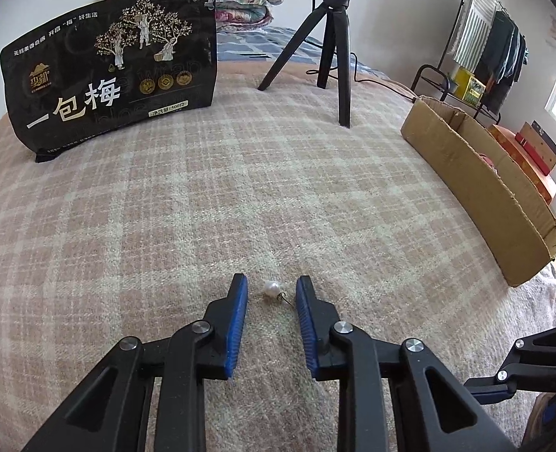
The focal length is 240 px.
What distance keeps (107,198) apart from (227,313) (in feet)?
0.431

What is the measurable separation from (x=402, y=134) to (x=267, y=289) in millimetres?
285

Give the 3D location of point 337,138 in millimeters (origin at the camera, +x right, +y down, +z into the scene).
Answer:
(64, -92, 238)

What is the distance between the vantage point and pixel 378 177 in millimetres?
209

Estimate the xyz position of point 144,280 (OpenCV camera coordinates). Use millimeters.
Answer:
(-74, 31, 116)

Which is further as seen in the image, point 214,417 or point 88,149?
point 88,149

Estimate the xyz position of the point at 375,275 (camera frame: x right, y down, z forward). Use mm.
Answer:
(63, 32, 143)

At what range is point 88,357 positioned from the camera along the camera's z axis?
0.081 metres

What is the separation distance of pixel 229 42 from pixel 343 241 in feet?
2.508

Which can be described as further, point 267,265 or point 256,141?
point 256,141

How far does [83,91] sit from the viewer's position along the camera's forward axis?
0.470ft

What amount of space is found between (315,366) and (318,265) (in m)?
0.079

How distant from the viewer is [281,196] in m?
0.171

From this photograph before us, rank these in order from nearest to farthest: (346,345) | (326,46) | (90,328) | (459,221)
(346,345)
(90,328)
(459,221)
(326,46)

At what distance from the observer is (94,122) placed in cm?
17.1

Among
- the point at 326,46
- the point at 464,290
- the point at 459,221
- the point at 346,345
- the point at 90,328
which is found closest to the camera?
the point at 346,345

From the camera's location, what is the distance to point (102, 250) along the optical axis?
120mm

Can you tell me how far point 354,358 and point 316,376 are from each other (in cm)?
1.4

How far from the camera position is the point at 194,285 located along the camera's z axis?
121 millimetres

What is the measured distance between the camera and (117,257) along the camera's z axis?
0.393 ft

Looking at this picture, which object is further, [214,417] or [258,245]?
[258,245]

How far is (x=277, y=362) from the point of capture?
10.4 centimetres

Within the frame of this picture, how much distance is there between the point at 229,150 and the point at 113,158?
0.353 feet
